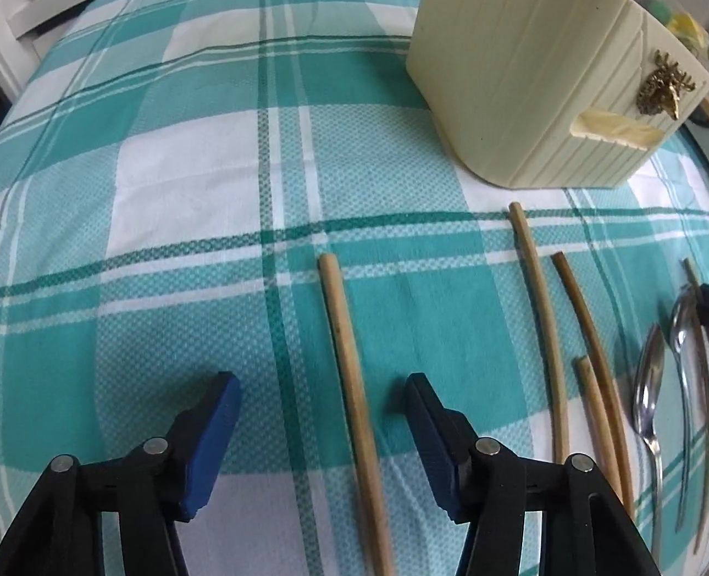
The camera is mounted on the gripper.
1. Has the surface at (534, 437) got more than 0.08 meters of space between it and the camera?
yes
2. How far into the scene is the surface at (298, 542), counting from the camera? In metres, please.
0.097 meters
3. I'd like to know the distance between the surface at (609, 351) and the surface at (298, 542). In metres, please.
0.170 meters
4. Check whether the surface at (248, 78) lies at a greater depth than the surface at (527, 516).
yes
